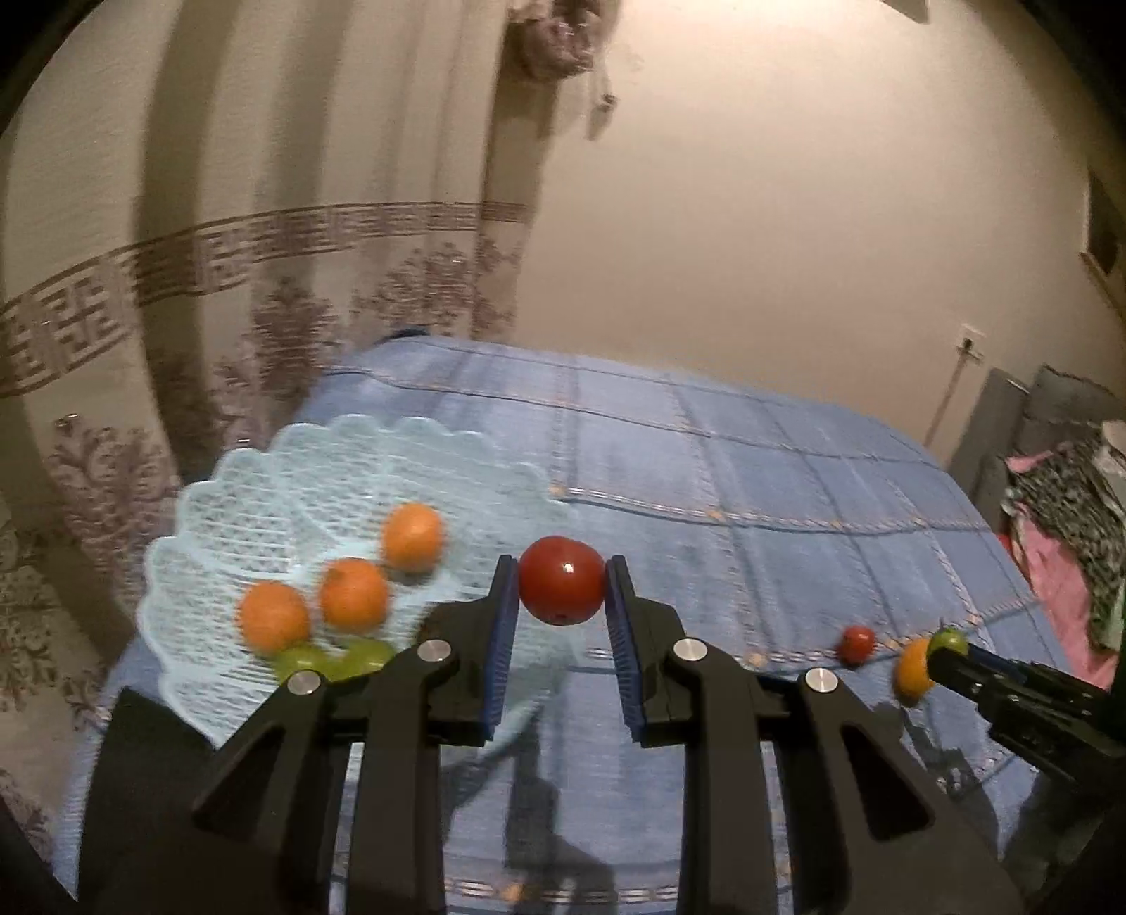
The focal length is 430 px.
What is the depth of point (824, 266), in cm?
94.8
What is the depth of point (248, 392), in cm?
26.3
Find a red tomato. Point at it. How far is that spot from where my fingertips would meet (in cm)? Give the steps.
Where the fingertips would meet: at (557, 575), depth ~ 13.1 cm
Red tomato: at (561, 581), depth ~ 11.7 cm
Forward = object depth - fingertip depth = 11.7 - 13.1 = -1.4 cm
Right of the fingertips ~ 0.1 cm
Down from the fingertips ~ -0.2 cm
Straight-line distance = sqrt(forward**2 + right**2 + down**2) = sqrt((-1.4)**2 + 0.1**2 + (-0.2)**2) = 1.4 cm
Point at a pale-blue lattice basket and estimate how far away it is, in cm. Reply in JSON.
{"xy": [232, 493], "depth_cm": 19.6}
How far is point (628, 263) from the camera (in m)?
1.04
